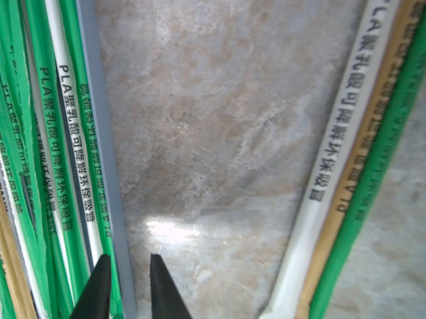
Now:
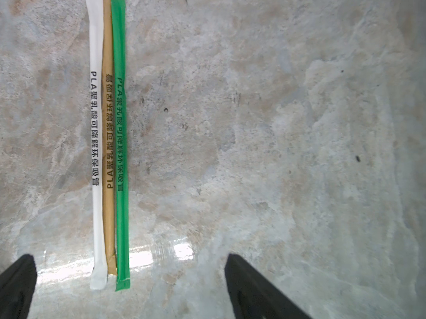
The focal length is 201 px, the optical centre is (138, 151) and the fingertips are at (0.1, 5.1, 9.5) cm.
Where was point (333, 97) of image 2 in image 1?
out of view
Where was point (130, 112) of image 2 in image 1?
[424, 88]
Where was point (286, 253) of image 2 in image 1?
out of view
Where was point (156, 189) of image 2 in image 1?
[417, 230]
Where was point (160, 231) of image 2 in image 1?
[397, 294]
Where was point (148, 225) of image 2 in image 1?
[377, 280]
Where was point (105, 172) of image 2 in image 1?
[342, 184]
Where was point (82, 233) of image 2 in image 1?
[259, 258]
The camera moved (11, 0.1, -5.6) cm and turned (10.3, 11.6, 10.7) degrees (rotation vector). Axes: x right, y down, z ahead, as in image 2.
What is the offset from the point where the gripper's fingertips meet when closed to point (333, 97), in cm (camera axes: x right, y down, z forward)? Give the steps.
Match in image 1: out of view, so can't triangulate
Estimated depth ≈ 18.0 cm
Right of the camera ≈ 17.6 cm
Down from the camera ≈ -4.6 cm
From the fingertips = (right, down, depth) - fingertips = (17.6, -4.6, 18.0) - (0.1, 5.1, 9.5) = (17.5, -9.7, 8.5) cm
Between the fingers? no
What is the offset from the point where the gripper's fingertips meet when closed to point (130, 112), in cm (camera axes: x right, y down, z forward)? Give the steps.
Match in image 1: (424, 88)
Lens distortion: small
Without the rotation = (424, 88) rotated by (-10.3, -11.6, -10.7) degrees = (309, 99)
Shift in x = 309 - 130 = 179 px
Pixels from centre = 309 - 138 = 171 px
Depth = (focal length * move right - pixels from centre * move ahead) / shift = (201 * 11 - 171 * (-5.6)) / 179 = (2211 - (-957.6)) / 179 = 3168.6 / 179 = 17.7 cm
Right of the camera ≈ -0.7 cm
Down from the camera ≈ -3.2 cm
From the fingertips = (right, down, depth) - fingertips = (-0.7, -3.2, 17.7) - (0.1, 5.1, 9.5) = (-0.8, -8.3, 8.2) cm
Between the fingers? no
